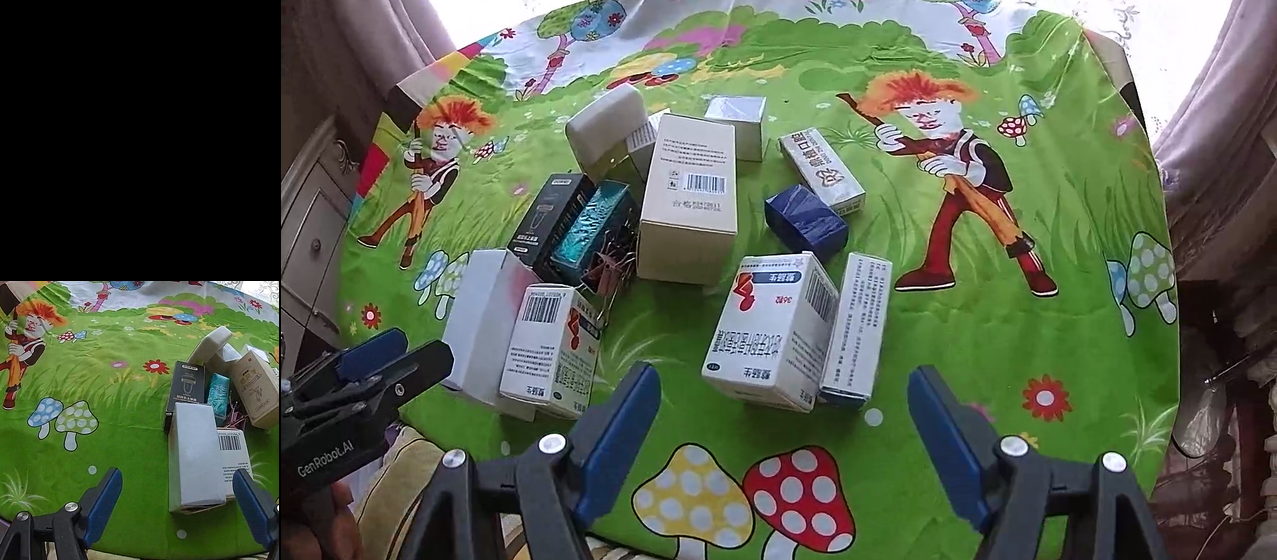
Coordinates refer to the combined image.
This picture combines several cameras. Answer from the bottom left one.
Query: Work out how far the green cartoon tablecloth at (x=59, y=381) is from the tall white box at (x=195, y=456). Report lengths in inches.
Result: 8.8
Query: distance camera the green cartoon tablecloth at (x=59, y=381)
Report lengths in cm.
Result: 25.9
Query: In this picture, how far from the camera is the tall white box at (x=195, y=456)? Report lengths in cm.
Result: 13.1
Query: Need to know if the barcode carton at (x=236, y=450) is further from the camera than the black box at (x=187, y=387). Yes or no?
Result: No.
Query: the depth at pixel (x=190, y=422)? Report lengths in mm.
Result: 147
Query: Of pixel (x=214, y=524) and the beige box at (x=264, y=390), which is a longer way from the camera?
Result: beige box at (x=264, y=390)
